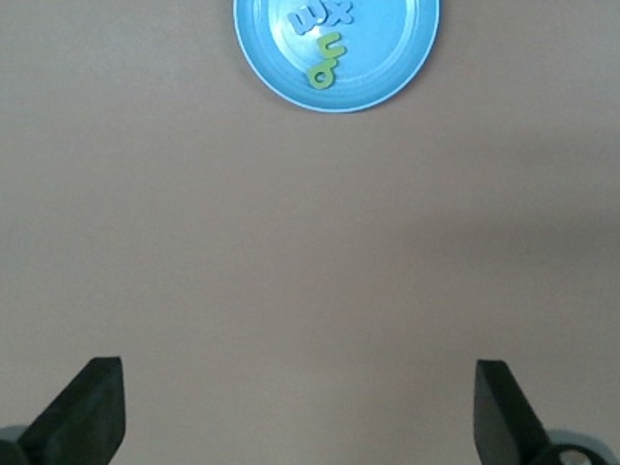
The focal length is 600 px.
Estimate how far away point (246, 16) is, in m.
0.585
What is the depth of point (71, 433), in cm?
12.1
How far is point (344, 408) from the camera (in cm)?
65.6
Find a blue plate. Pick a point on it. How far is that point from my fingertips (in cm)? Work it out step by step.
Where the fingertips would meet: at (299, 394), depth ≈ 16.4 cm
Blue plate: at (336, 5), depth ≈ 59.0 cm
Forward = object depth - fingertip depth = 59.0 - 16.4 = 42.6 cm
Right of the fingertips ≈ 1.1 cm
Down from the fingertips ≈ -22.5 cm
Total distance = √(forward² + right² + down²) = √(42.6² + 1.1² + (-22.5)²) = 48.2 cm
